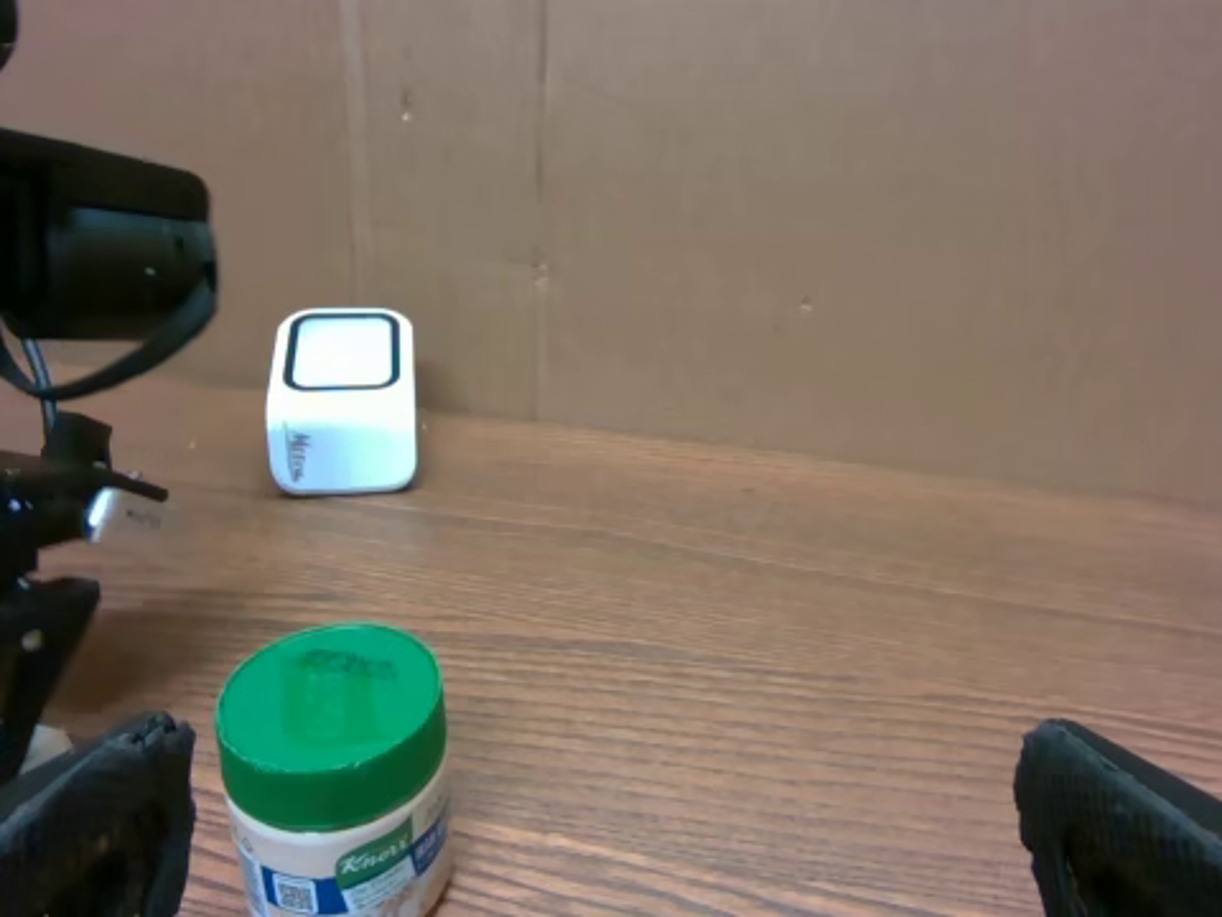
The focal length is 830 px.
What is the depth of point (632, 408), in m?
0.643
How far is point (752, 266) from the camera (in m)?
0.583
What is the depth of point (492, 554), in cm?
48.0
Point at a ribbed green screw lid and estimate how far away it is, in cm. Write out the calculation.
Pixel: (334, 696)
Edges: (217, 727), (444, 727)
Span in the image = 444 − 217 = 227 px
Actual span ≈ 6.3 cm
Distance = focal length × actual span ÷ span in the image = 830 × 6.3 ÷ 227 = 23.0 cm
